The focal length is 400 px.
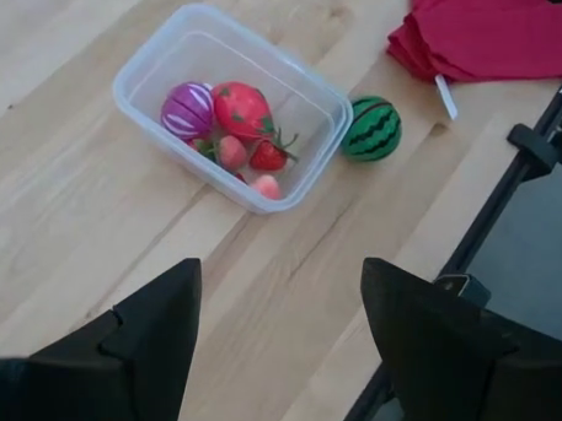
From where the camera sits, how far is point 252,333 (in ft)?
1.159

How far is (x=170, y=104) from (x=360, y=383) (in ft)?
0.984

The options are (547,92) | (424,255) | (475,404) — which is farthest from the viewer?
(547,92)

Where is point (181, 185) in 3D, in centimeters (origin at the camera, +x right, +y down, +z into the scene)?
(-9.5, -2.3, 37.2)

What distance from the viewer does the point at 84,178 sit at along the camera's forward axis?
354 mm

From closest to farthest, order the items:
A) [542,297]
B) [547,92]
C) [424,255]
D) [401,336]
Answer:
[401,336] → [424,255] → [547,92] → [542,297]

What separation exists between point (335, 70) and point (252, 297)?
0.852 feet

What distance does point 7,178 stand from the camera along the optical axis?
13.37 inches

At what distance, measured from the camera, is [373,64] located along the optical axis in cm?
45.2

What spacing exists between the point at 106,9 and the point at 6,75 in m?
0.122

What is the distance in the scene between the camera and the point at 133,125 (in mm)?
377

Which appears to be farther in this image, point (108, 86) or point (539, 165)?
point (539, 165)

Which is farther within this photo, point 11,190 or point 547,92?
point 547,92

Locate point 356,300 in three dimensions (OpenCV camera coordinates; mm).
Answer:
(70, 84, 381)

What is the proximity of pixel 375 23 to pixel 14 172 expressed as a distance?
415mm

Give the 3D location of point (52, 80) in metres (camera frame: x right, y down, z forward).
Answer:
(-0.224, -0.128, 0.370)

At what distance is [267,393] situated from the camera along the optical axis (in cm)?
34.4

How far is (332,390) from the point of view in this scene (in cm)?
35.6

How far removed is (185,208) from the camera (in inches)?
14.47

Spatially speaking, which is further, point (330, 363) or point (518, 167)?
point (518, 167)

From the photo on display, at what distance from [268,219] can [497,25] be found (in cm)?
35.9

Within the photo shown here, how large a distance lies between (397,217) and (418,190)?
3.9 cm

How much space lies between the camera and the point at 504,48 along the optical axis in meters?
0.479
